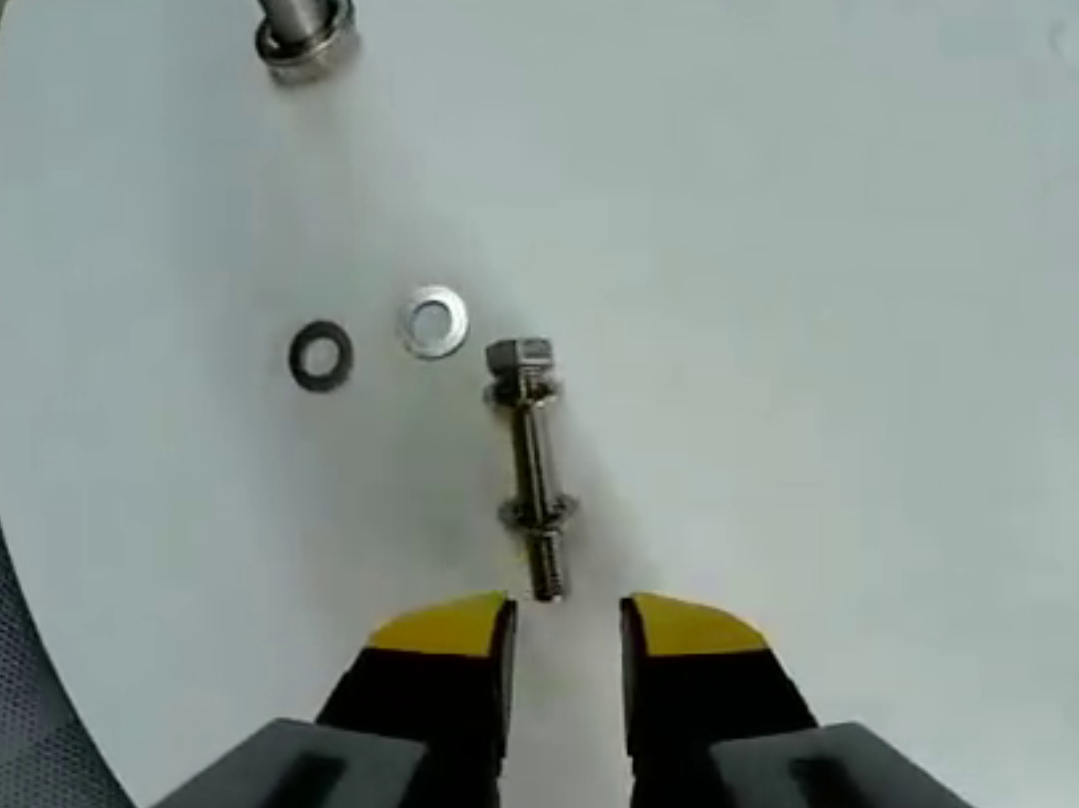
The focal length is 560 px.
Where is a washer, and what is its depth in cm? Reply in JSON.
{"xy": [434, 296], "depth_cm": 15.3}
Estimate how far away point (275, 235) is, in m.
0.158
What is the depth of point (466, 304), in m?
0.153
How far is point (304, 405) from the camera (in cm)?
14.6
